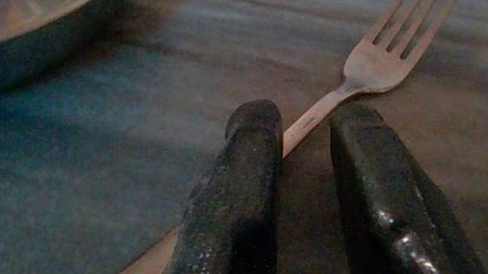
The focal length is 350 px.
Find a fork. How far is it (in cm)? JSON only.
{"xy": [386, 54], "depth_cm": 14.4}
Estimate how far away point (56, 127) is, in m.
0.109
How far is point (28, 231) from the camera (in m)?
0.089
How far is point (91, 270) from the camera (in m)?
0.085
